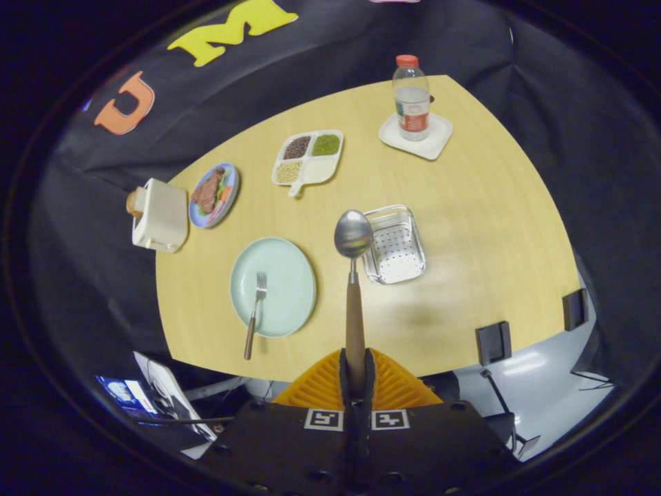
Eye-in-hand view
depth to the surface at x=418, y=129 - 13.1 inches.
distant one of the surface at x=466, y=308, the surface at x=307, y=180 - The surface at x=307, y=180.
which farther the surface at x=384, y=262 vs the surface at x=293, y=98 - The surface at x=293, y=98.
the surface at x=380, y=282 z-depth - 12.9 inches.
